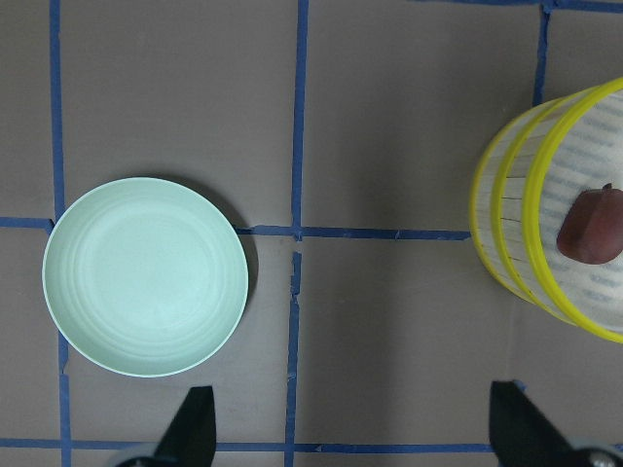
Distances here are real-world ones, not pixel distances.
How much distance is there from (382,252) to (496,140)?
0.531 ft

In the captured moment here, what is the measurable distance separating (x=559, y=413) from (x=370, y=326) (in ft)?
0.804

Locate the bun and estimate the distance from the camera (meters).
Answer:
(592, 224), 0.363 meters

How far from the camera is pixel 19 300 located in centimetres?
48.3

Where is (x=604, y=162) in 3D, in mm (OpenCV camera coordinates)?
(242, -59, 386)

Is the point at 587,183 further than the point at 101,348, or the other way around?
the point at 101,348

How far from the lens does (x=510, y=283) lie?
45.2 centimetres

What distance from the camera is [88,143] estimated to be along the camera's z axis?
1.509ft

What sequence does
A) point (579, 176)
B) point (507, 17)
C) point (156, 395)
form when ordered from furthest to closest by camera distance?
point (156, 395) → point (507, 17) → point (579, 176)

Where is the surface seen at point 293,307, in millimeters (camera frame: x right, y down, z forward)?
(-28, 82, 495)

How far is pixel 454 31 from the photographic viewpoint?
1.489 ft

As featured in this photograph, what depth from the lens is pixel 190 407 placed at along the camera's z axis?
0.132 meters

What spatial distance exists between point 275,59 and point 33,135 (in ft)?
0.840

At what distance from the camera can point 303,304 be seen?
19.49 inches

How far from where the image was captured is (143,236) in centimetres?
47.1

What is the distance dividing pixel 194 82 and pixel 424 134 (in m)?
0.239

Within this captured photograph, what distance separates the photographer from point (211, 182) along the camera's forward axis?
0.471 m

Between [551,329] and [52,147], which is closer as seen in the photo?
[52,147]
